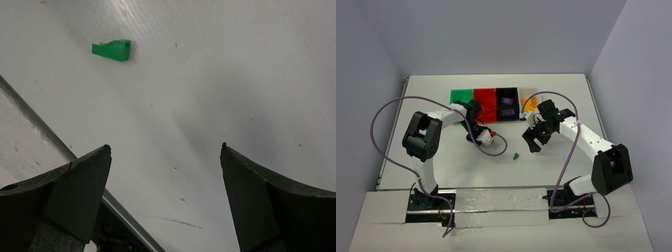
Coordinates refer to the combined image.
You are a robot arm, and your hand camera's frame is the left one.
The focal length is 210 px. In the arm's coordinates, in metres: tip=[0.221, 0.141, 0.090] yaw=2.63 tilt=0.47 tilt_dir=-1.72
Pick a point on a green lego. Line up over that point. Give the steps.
Green lego: at (111, 50)
Spot straight below the gripper: (181, 110)
Offset right in the image ≈ -0.066 m
Offset up in the image ≈ 0.063 m
Image right, in the arm's axes = (cos(yaw), sin(yaw)) = (cos(2.63), sin(2.63)) = (-0.872, 0.490)
Image up, in the arm's axes = (-sin(yaw), cos(yaw)) = (-0.490, -0.872)
Move = offset right × image right + offset up × image up = -0.066 × (-0.872, 0.490) + 0.063 × (-0.490, -0.872) = (0.027, -0.087) m
New position = tip + move = (0.221, 0.141) + (0.027, -0.087) = (0.248, 0.054) m
Distance to move = √(0.027² + (-0.087)²) = 0.091 m
Lined up before moving (within 0.02 m)? 0.091 ≥ 0.02, so no
